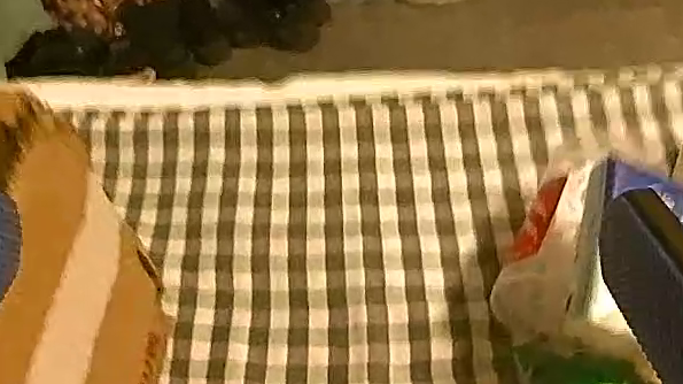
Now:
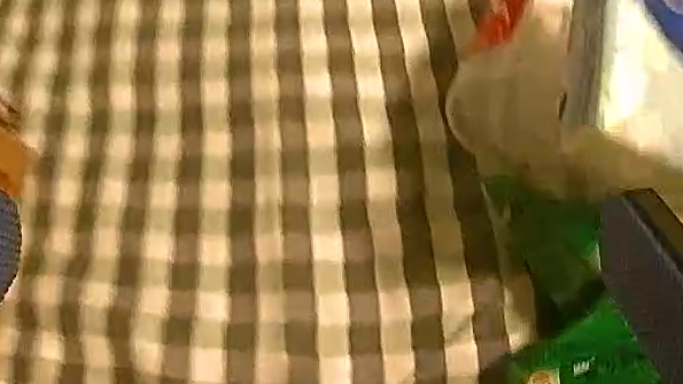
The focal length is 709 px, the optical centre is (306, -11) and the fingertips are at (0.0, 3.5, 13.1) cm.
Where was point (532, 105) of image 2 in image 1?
[550, 297]
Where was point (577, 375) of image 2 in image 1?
out of view
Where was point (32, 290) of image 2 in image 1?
out of view
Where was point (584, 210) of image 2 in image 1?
[582, 372]
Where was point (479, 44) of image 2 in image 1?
[514, 253]
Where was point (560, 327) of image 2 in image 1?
out of view
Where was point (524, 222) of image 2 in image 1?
[542, 377]
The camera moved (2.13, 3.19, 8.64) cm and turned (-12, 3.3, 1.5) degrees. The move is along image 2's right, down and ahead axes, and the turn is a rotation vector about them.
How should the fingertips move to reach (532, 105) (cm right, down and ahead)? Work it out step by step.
Match in image 1: (550, 297)
Lens distortion: too large to triangulate
Estimated depth ≈ 17.2 cm
Right of the camera ≈ 5.7 cm
Down from the camera ≈ 2.9 cm
From the fingertips = (right, down, depth) − fingertips = (5.7, 2.9, 17.2) − (0.0, 3.5, 13.1) = (5.7, -0.6, 4.1) cm
Between the fingers? no
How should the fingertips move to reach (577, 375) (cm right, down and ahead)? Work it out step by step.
Match in image 1: out of view, so can't triangulate
Estimated depth ≈ 15.4 cm
Right of the camera ≈ 7.0 cm
Down from the camera ≈ 10.0 cm
From the fingertips = (right, down, depth) − fingertips = (7.0, 10.0, 15.4) − (0.0, 3.5, 13.1) = (7.0, 6.5, 2.3) cm
Between the fingers? no
